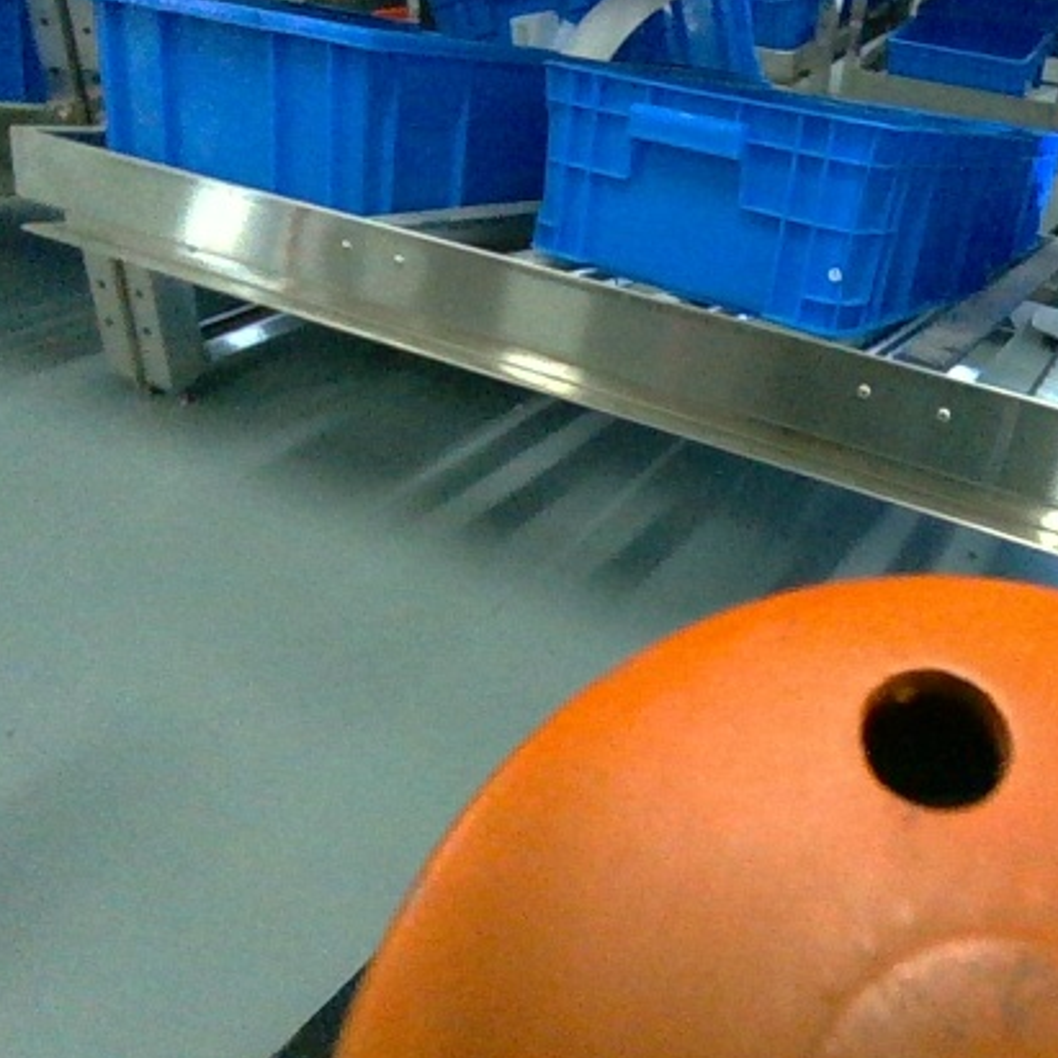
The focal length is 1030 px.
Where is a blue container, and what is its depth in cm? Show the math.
Pixel: (353, 114)
Edges: (289, 195), (324, 10)
Size in pixels = √((324 − 289)² + (195 − 10)²) = 188 px
Physical size ≈ 16.7 cm
Depth = focal length × physical size ÷ size in pixels = 1030 × 16.7 ÷ 188 = 91.5 cm
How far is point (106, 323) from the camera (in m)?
1.304
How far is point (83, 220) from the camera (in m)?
1.027
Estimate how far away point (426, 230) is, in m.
0.922
